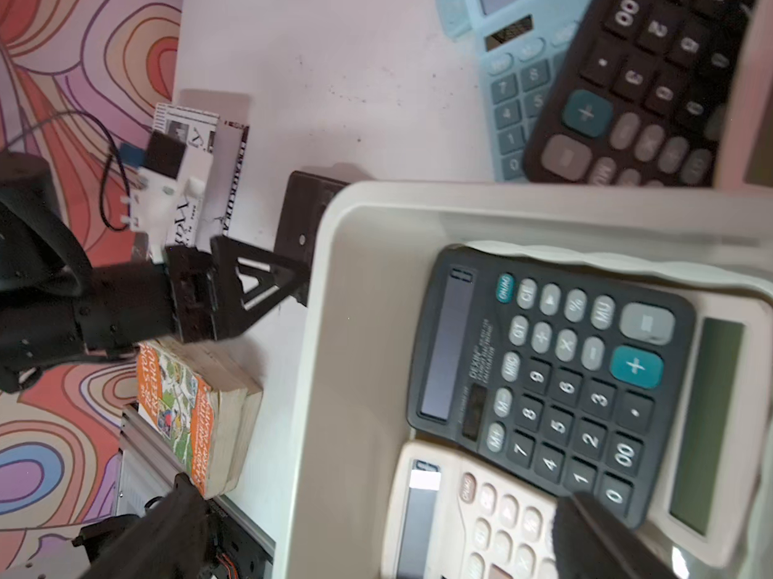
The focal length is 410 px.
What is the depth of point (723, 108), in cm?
20.3
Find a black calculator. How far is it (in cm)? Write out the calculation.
Location: (552, 352)
Endpoints: (517, 474), (574, 267)
Apparent span = sqrt((574 - 517)^2 + (474 - 267)^2) = 215 px
True span: about 12.1 cm
Distance = focal length * true span / apparent span = 410 * 12.1 / 215 = 23.1 cm
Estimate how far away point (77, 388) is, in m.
0.650
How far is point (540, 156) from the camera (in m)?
0.213
